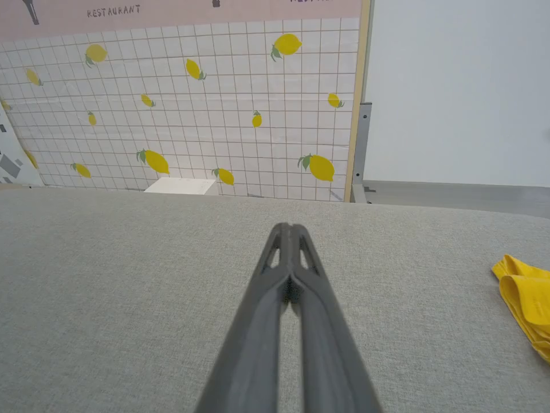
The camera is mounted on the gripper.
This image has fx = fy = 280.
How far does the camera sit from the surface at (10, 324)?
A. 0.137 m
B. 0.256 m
B
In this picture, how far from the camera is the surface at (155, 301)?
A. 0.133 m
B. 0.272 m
B
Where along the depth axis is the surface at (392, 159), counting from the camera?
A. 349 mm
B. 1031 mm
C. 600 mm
B
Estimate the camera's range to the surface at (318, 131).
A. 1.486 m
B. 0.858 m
B
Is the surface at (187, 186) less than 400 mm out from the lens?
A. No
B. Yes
A
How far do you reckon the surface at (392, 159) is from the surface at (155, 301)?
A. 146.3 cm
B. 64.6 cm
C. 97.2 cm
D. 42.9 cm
C
